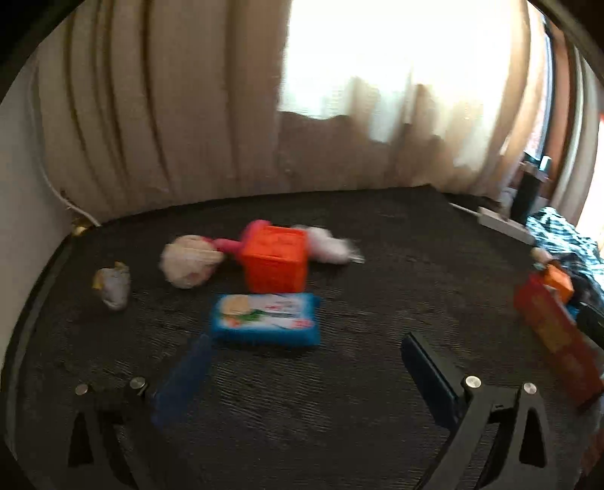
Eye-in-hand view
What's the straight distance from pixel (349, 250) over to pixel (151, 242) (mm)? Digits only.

287

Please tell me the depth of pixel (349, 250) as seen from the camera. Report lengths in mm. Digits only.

300

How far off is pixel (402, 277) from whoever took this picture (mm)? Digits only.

267

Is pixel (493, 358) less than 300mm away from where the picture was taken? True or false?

true

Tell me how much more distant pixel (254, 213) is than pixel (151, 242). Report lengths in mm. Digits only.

72

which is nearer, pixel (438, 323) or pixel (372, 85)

pixel (438, 323)

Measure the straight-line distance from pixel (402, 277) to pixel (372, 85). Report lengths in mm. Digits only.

317

